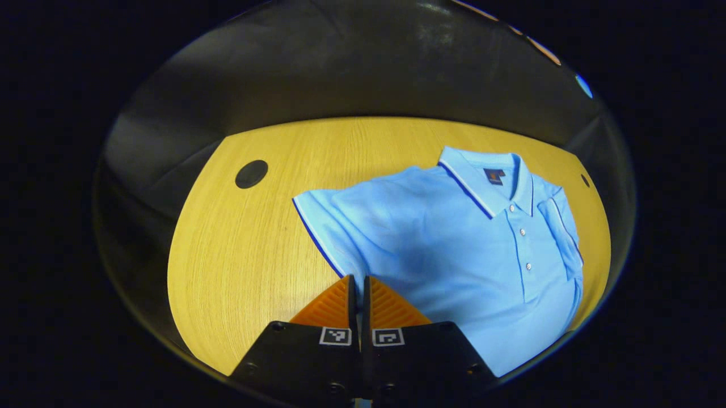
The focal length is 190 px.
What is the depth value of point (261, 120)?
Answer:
10.1 inches.
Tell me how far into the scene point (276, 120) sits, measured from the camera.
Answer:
10.3 inches.
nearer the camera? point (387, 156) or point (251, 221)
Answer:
Point (251, 221).
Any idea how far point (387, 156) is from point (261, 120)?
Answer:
9.5 inches.
